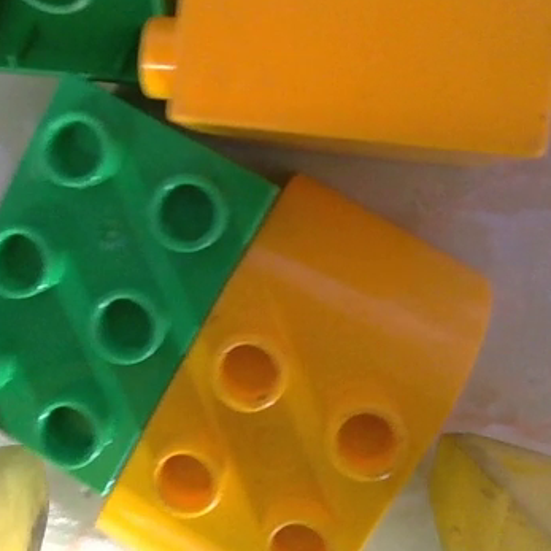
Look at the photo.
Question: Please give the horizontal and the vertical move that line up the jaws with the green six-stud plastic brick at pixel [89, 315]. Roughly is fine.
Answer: Left by 2 cm; up by 3 cm.

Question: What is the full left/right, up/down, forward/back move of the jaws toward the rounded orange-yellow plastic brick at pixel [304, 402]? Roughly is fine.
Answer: Right by 1 cm; up by 2 cm; back by 1 cm.

